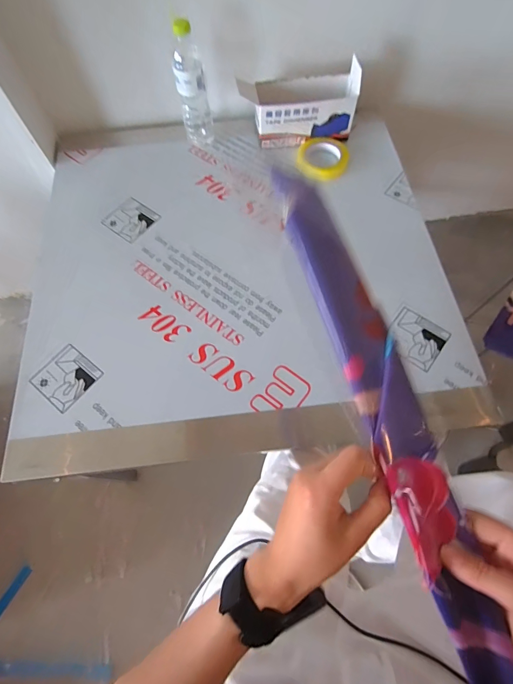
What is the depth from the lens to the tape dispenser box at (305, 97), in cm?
79.7
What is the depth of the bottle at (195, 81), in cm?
73.5
